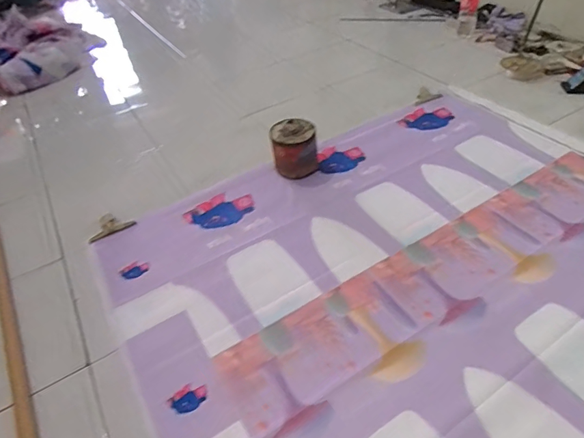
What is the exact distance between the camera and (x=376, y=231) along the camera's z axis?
1.186 m

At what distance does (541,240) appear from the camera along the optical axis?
3.482 feet

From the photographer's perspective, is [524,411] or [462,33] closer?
[524,411]

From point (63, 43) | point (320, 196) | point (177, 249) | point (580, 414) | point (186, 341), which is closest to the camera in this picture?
point (580, 414)

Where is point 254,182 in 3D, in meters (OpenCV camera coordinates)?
(-0.123, -0.122, 1.401)

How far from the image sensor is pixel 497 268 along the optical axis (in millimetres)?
1030

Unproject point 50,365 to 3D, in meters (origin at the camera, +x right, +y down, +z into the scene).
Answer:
(-0.551, 0.334, 0.997)

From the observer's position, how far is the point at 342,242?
1.166 meters

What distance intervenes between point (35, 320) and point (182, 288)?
0.373 metres

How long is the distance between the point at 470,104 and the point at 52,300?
5.104ft

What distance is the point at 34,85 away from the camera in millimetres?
1835

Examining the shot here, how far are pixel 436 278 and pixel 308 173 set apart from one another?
56.4cm

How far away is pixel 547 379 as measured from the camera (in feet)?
2.719

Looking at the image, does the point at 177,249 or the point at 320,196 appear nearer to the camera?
the point at 177,249

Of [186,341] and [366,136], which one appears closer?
[186,341]

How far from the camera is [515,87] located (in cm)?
173.3

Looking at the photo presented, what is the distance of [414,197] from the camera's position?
1.261 meters

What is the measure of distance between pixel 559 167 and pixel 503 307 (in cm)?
61.9

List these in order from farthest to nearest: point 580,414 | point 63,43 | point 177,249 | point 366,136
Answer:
point 63,43 → point 366,136 → point 177,249 → point 580,414

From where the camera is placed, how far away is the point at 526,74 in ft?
5.701

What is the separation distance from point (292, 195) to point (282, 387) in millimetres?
627

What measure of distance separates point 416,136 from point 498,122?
11.73 inches

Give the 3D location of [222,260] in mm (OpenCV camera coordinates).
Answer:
(-187, 112, 1152)
